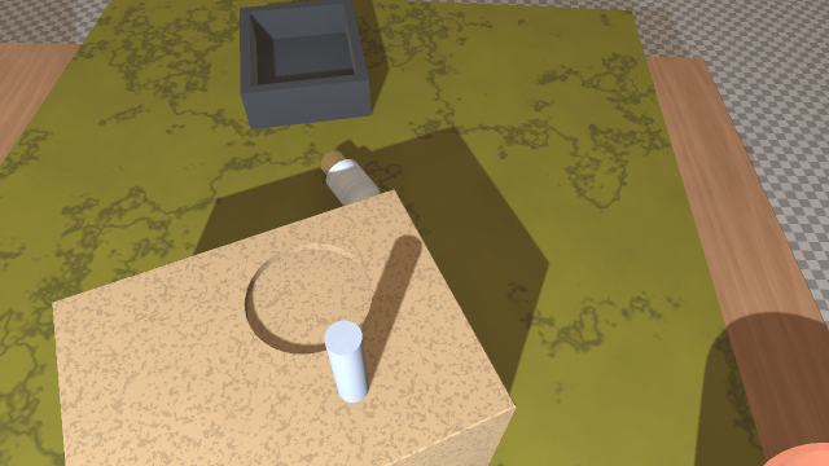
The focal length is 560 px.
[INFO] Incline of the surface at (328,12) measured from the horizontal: 89°
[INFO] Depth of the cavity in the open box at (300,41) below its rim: 0.022 metres
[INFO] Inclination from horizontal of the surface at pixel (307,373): 0°
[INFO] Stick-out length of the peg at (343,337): 0.035 metres
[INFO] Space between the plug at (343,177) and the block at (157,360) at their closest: 0.041 metres
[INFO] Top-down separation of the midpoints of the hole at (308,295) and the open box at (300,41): 0.209 metres
